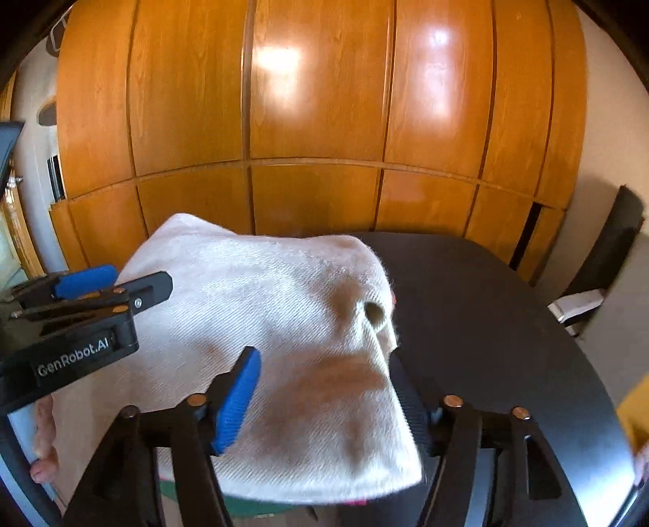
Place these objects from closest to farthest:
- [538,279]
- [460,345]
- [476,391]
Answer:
[476,391]
[460,345]
[538,279]

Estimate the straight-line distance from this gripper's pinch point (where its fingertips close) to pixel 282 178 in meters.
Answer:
0.60

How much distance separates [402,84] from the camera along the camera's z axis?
499 millimetres

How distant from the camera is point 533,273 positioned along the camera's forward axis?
3.222 ft

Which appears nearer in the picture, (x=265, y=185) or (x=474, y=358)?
(x=474, y=358)

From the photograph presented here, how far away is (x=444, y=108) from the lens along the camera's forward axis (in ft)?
1.79

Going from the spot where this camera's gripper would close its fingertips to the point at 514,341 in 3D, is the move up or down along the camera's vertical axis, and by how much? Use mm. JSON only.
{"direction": "down", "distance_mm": 83}

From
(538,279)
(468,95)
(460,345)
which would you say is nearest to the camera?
(460,345)

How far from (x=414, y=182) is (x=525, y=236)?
0.70m

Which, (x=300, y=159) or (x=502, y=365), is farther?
(x=300, y=159)

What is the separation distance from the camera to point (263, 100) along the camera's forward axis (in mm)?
484

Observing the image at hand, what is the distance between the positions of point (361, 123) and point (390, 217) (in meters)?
0.31

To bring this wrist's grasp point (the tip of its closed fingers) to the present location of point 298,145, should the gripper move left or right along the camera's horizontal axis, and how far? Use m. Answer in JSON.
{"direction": "left", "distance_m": 0.063}

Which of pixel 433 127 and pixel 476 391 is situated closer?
pixel 476 391

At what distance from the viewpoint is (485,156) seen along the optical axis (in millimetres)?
644

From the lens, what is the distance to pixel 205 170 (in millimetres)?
563

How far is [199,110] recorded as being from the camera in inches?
18.02

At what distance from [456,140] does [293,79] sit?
1.694ft

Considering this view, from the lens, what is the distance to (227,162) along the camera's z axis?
564mm

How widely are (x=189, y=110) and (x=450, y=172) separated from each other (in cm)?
77.9

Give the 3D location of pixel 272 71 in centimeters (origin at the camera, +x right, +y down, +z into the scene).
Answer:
(-12.2, -52.0, 43.8)

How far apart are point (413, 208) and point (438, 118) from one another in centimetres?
31.0

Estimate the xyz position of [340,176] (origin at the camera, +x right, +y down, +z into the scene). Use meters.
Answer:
(0.047, -0.298, 0.643)

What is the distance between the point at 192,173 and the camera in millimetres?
558

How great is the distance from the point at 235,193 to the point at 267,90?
292mm

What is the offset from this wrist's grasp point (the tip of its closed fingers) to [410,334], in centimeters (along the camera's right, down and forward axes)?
(15.7, 5.3, 30.0)

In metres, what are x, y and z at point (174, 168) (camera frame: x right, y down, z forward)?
(-0.400, -0.312, 0.537)
